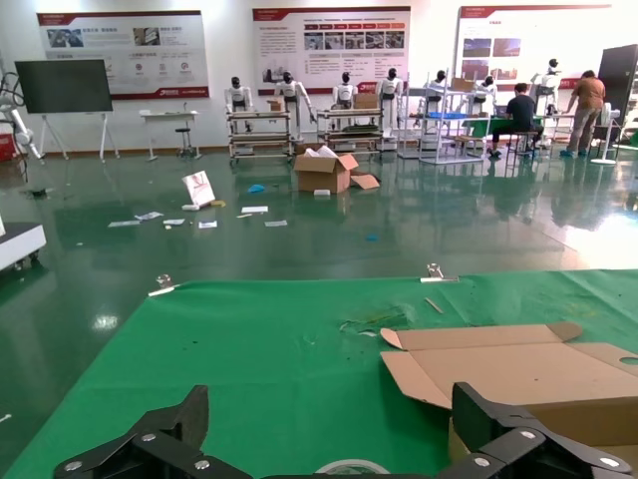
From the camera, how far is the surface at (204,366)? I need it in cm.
Depth: 58.6 centimetres.
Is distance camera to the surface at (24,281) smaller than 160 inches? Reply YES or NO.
YES
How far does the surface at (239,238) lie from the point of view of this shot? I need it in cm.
The surface at (239,238) sits about 306.0 centimetres away.
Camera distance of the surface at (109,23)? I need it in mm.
5219 millimetres.
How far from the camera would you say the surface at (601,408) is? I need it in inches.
16.2 inches from the camera.
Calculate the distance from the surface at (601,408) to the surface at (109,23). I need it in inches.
Around 255.6 inches, point to point.
